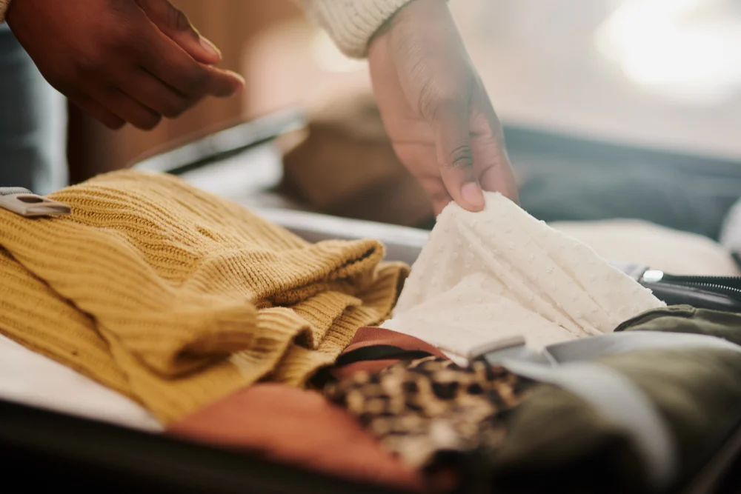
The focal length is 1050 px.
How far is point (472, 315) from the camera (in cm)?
76.0
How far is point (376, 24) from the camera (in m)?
0.927
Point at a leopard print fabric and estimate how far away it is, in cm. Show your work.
Position in the image: (432, 406)
Opposite edges: (325, 394), (516, 406)
Size in the image = √((516 − 325)² + (406 − 394)²) = 191 px
Physical size ≈ 11.5 cm
Distance = focal length × physical size ÷ size in the image = 1050 × 11.5 ÷ 191 = 63.2 cm
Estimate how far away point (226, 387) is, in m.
0.653
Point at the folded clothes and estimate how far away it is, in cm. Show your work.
Position in the image: (511, 284)
Opposite edges: (409, 279), (660, 301)
Size in the image = √((660 − 409)² + (301 − 279)²) = 252 px
Physical size ≈ 18.8 cm
Distance = focal length × physical size ÷ size in the image = 1050 × 18.8 ÷ 252 = 78.3 cm
